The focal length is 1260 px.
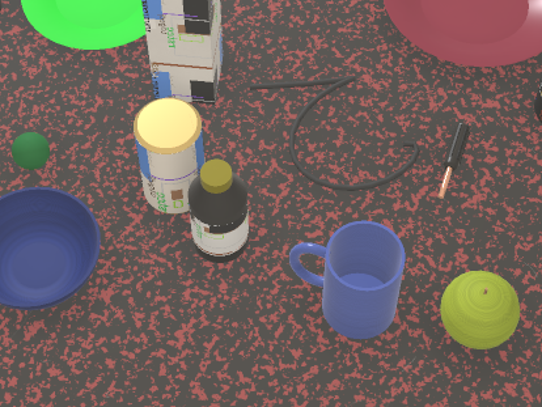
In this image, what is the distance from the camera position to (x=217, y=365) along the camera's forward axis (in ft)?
3.983

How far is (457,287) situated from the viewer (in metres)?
1.189

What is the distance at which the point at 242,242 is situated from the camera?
1.258 m

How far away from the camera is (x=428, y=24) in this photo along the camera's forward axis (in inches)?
55.87

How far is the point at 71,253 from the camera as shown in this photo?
127.1 cm

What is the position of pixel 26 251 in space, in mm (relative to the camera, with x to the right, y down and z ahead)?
(-247, 49, 1272)

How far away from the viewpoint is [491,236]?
4.218ft

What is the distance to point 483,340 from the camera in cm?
118.0

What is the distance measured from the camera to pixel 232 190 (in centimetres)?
118.9

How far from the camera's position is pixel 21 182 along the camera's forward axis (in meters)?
1.319
